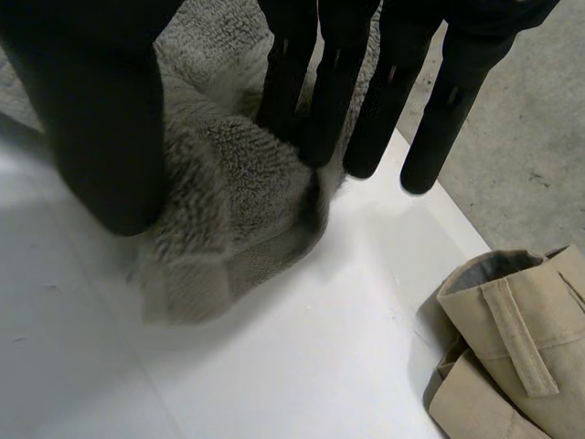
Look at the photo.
Prompt: Estimate depth: the spot at (278, 309). Report lengths in cm. Reply in plain English.
Response: The distance between the lens and the spot at (278, 309) is 16 cm.

Prompt: Depth of the spot at (490, 347) from the viewer in cm? Reply in plain English.
Response: The range from the camera to the spot at (490, 347) is 19 cm.

Prompt: what depth is the spot at (134, 391) at
Report lengths in cm. Reply in plain English.
Response: The spot at (134, 391) is at a depth of 11 cm.

Prompt: How far off is the spot at (434, 73) from whoever took this picture in cm? Reply in plain English.
Response: The spot at (434, 73) has a depth from the camera of 54 cm.

Prompt: Which one is less deep in the scene, the spot at (500, 371) or the spot at (456, 178)? Reply in plain English.
Response: Of the spot at (500, 371) and the spot at (456, 178), the one in front from the camera's view is the spot at (500, 371).

Prompt: How far do you reckon the spot at (513, 50) is from the spot at (278, 309) in cm? Reply in plain English.
Response: A string stretched from the spot at (513, 50) to the spot at (278, 309) would measure 52 cm.

